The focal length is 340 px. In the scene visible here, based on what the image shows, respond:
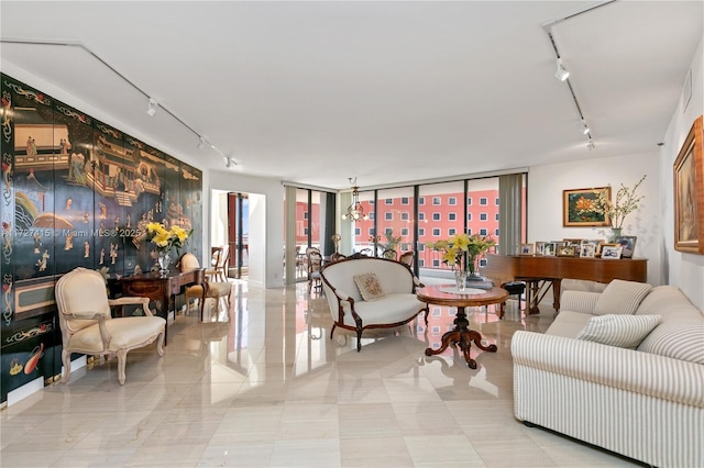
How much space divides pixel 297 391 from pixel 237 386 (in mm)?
576

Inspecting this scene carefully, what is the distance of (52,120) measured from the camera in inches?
127

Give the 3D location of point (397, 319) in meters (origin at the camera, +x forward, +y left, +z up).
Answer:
(4.40, -0.59, -1.10)

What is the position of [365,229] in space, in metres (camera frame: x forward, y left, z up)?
(10.52, -0.42, 0.15)

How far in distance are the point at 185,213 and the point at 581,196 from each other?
24.0 ft

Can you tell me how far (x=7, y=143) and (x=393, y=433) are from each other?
3794 mm

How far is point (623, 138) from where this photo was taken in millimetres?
4973

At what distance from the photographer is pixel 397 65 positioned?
2.84 m

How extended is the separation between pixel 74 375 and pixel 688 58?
6.16 meters

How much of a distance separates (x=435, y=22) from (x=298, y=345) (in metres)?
3.60

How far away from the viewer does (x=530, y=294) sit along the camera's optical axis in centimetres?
597

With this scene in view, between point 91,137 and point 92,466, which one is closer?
point 92,466

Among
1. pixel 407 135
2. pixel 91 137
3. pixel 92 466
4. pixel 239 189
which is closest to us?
pixel 92 466

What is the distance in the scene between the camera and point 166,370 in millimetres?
3443

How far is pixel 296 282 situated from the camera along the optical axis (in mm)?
9578

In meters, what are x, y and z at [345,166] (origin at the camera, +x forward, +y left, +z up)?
(7.11, 0.13, 1.41)

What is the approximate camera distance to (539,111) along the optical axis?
12.8 ft

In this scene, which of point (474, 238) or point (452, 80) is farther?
point (474, 238)

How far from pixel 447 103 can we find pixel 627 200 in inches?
174

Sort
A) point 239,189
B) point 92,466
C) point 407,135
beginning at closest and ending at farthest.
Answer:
point 92,466, point 407,135, point 239,189

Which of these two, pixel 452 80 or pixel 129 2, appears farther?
pixel 452 80

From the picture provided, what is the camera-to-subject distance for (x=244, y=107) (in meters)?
3.77

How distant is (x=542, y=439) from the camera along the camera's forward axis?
226 cm
